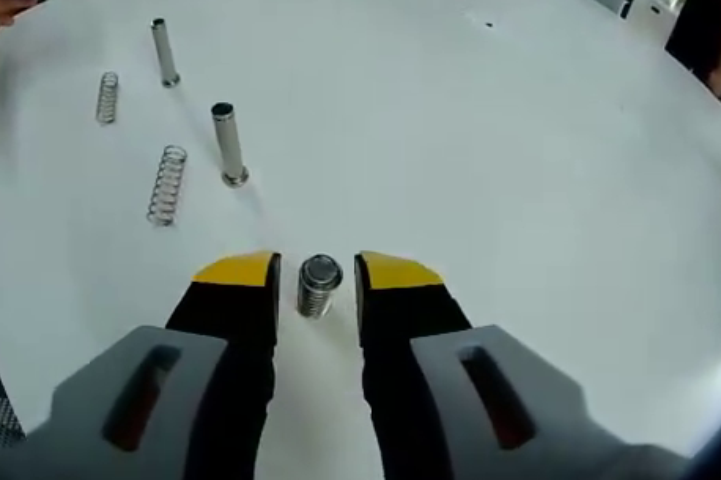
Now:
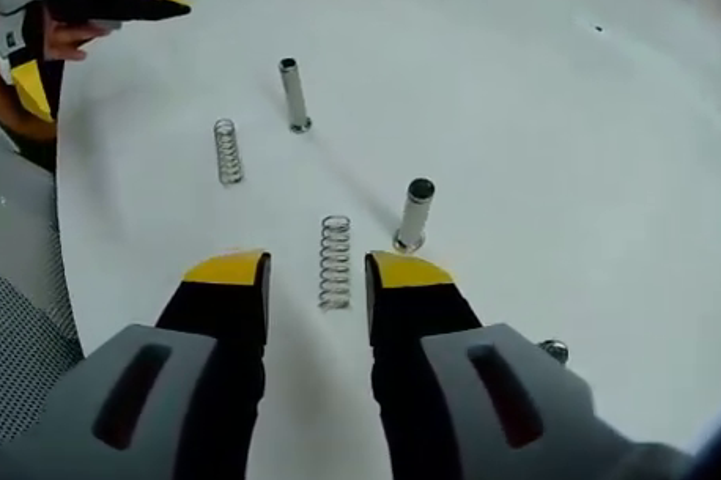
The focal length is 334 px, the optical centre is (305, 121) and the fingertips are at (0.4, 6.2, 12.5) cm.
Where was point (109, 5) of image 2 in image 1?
out of view
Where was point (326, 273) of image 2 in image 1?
[160, 194]
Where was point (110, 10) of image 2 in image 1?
out of view
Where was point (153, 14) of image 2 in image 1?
out of view
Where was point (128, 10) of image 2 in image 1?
out of view
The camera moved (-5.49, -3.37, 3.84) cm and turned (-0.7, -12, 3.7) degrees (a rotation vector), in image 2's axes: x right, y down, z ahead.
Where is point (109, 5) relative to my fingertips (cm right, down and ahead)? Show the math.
Same point in image 1: out of view, so can't triangulate
Depth ≈ 23.0 cm
Right of the camera ≈ -16.2 cm
Down from the camera ≈ -9.6 cm
Offset = (right, down, depth) - fingertips = (-16.2, -9.6, 23.0) - (0.4, 6.2, 12.5) = (-16.6, -15.8, 10.5) cm
Between the fingers? no
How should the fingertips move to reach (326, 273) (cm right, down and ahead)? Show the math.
Same point in image 1: (160, 194)
Lens distortion: too large to triangulate
Depth ≈ 16.1 cm
Right of the camera ≈ 1.1 cm
Down from the camera ≈ 7.9 cm
Offset = (right, down, depth) - fingertips = (1.1, 7.9, 16.1) - (0.4, 6.2, 12.5) = (0.7, 1.7, 3.6) cm
Between the fingers? no
